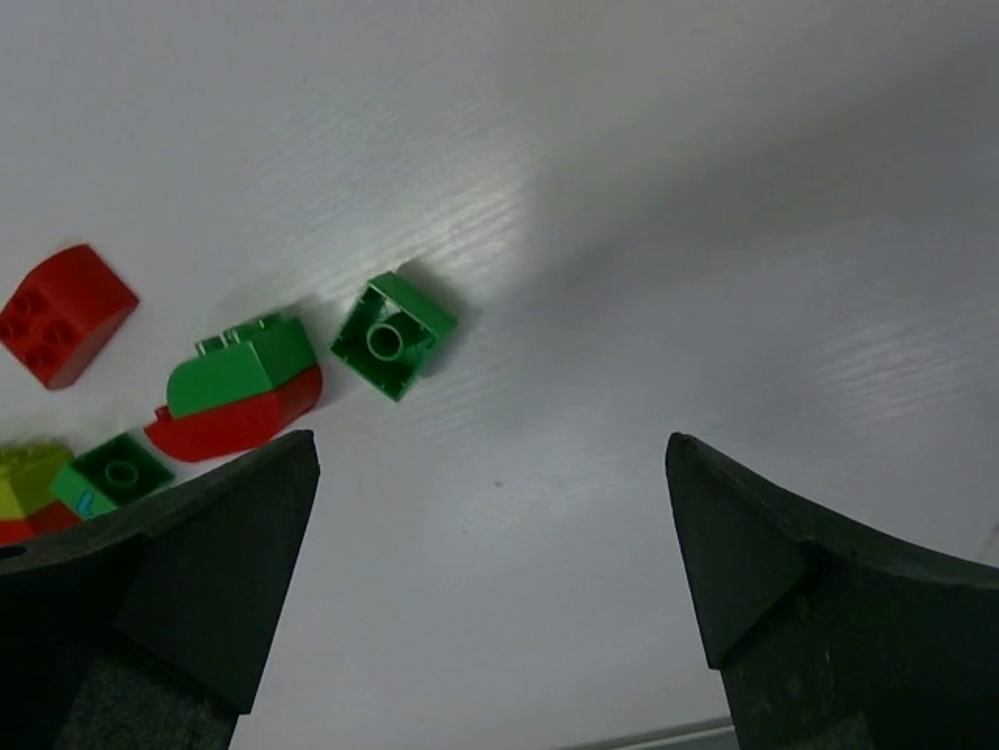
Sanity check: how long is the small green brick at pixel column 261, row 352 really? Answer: 5.2 centimetres
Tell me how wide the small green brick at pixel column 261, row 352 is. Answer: 2.4 centimetres
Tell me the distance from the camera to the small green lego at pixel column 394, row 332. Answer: 21.8 centimetres
